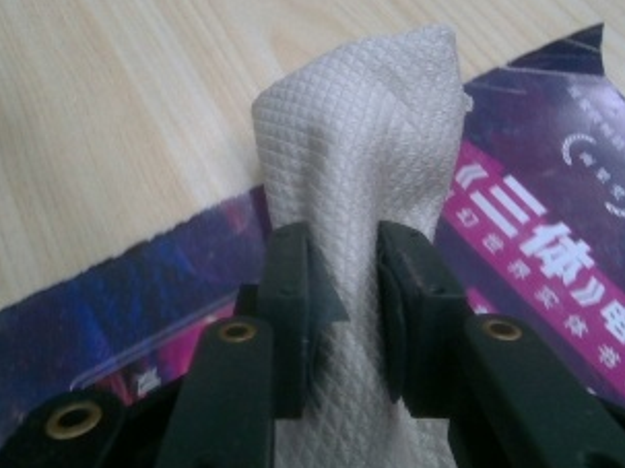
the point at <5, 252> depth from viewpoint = 11.5 centimeters
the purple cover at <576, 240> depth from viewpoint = 12.5 centimeters
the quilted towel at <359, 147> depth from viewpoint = 8.8 centimeters
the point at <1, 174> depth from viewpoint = 12.5 centimeters
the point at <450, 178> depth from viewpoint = 12.4 centimeters
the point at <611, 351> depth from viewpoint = 11.3 centimeters
